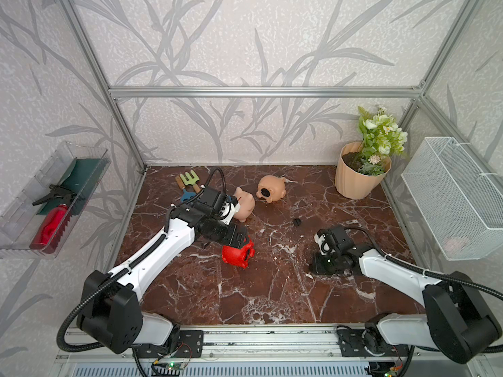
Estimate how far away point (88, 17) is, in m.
0.782
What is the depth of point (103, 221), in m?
0.965
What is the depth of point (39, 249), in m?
0.544
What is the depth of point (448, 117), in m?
0.864
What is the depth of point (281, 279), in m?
0.877
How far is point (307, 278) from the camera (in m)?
0.881
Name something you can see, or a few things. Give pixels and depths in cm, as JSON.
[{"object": "blue toy garden fork", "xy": [190, 197], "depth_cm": 108.9}, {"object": "red spray bottle", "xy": [49, 234], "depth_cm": 58.0}, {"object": "aluminium frame crossbar", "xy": [392, 91], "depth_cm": 95.2}, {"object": "peach flower pot", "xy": [349, 182], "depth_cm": 99.5}, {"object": "green toy garden rake", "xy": [194, 179], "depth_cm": 115.8}, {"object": "green trowel in tray", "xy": [79, 179], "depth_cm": 75.7}]
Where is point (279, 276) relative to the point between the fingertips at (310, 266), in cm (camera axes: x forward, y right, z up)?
-1.2, -11.3, -3.2
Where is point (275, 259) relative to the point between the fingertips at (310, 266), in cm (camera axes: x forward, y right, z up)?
3.3, -12.2, 1.6
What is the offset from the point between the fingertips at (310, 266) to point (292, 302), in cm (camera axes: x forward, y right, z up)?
-6.7, -7.4, -9.8
